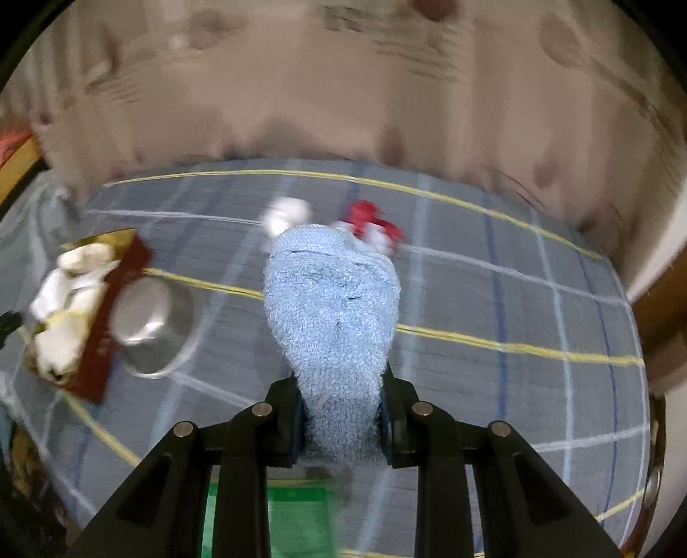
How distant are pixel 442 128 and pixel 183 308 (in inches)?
15.91

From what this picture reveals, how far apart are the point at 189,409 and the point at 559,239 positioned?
0.57 metres

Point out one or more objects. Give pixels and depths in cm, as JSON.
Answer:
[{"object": "green box", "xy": [296, 515], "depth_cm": 11.4}, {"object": "upturned steel bowl", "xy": [146, 318], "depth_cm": 20.7}, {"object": "small white roll", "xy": [286, 215], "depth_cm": 29.3}, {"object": "light blue towel", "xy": [333, 309], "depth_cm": 10.4}]

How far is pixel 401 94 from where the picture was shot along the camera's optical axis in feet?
0.92

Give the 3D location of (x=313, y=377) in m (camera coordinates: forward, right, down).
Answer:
(0.090, -0.010, 0.031)

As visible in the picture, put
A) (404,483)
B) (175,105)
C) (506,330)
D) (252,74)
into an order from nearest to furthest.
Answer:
(404,483) → (506,330) → (252,74) → (175,105)

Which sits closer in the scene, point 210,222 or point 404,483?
point 404,483

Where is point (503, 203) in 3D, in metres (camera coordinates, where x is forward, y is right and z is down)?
(0.360, 0.265, -0.144)

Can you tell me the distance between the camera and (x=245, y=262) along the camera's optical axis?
296mm

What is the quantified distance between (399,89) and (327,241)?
0.31 meters

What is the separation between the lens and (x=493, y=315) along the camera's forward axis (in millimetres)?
260

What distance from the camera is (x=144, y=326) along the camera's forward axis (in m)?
0.20

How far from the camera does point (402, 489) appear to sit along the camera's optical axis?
0.17 m

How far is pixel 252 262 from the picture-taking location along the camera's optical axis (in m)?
0.30

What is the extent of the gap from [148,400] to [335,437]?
23.5cm

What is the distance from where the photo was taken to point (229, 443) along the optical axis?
61mm

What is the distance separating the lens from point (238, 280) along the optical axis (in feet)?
0.92

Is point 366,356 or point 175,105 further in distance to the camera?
point 175,105
